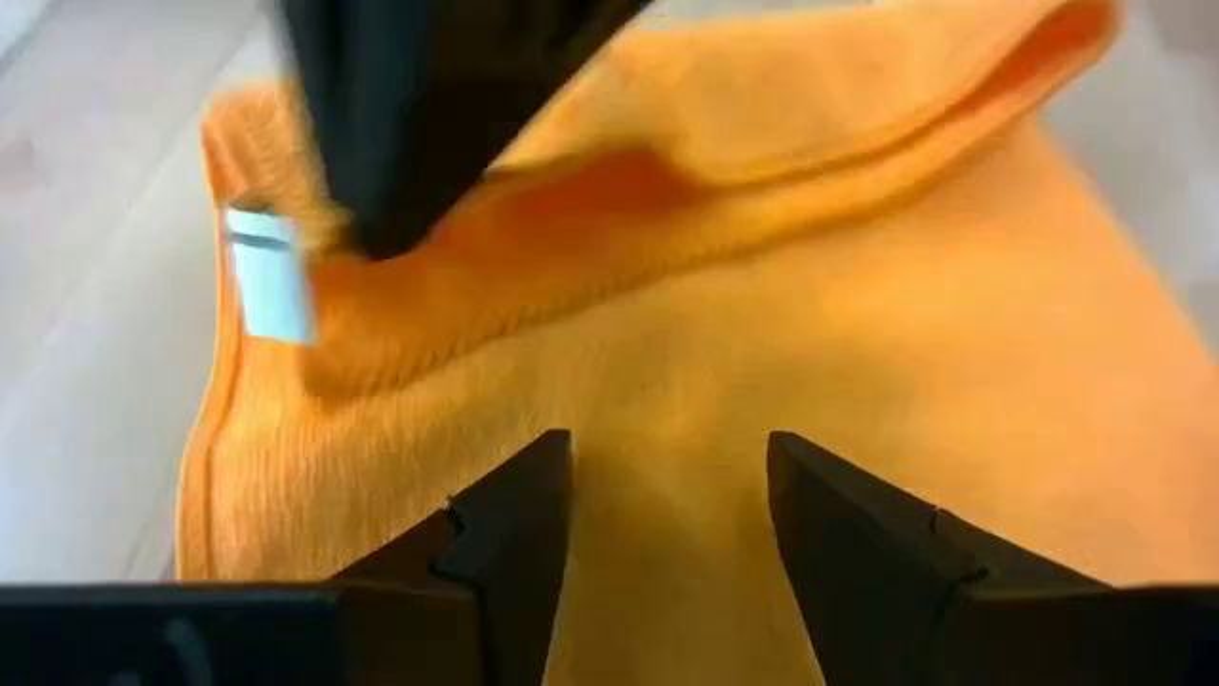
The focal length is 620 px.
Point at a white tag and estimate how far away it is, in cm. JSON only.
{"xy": [269, 267], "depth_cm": 8.8}
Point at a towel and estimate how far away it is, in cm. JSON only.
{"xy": [785, 239], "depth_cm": 13.1}
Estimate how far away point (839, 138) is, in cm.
13.2
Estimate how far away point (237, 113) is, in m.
0.11
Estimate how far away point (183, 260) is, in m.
0.13
